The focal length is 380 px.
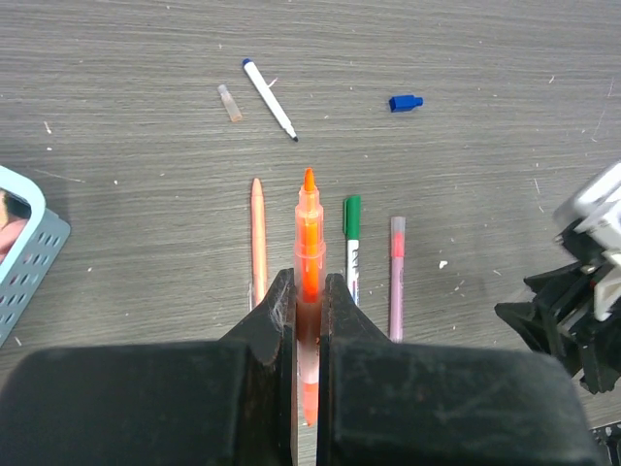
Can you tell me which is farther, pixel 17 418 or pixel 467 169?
pixel 467 169

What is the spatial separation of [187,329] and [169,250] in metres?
0.066

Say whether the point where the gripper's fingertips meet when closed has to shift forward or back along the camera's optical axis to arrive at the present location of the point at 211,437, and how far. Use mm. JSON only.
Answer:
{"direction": "back", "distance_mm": 114}

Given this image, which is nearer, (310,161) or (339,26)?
(310,161)

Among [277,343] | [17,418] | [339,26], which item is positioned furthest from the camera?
[339,26]

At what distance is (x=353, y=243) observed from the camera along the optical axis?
346 mm

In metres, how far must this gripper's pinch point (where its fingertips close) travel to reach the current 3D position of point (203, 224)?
0.197

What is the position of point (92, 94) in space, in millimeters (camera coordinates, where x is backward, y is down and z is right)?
(-313, -116, -182)

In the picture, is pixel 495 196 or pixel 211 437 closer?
pixel 211 437

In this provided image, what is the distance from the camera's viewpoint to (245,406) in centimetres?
4.7

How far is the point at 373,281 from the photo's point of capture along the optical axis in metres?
0.356

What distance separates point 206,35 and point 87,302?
0.252 metres

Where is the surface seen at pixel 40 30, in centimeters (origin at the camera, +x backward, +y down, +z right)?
(-30.9, -16.7, -22.2)

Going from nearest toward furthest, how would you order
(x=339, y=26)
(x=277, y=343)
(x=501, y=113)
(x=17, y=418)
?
1. (x=17, y=418)
2. (x=277, y=343)
3. (x=339, y=26)
4. (x=501, y=113)

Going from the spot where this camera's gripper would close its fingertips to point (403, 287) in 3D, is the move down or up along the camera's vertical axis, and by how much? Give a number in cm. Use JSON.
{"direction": "down", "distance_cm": 3.4}

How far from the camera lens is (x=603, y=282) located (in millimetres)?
215

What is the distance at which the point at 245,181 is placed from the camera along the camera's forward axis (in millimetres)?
337

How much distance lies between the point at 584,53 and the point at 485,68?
154 millimetres

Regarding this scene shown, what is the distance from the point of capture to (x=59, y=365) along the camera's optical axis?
3.4 cm

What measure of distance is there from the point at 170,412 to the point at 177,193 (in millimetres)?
310

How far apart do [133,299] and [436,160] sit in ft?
1.024

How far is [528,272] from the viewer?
1.323ft

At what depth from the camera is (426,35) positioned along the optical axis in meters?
0.408

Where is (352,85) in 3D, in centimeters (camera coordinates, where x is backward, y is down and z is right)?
(-37.7, -14.8, 4.1)

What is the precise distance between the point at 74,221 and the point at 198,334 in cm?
13.3

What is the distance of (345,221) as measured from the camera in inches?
13.87

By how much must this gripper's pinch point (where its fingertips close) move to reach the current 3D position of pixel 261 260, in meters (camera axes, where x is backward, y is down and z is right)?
(-0.174, 0.005, -0.040)
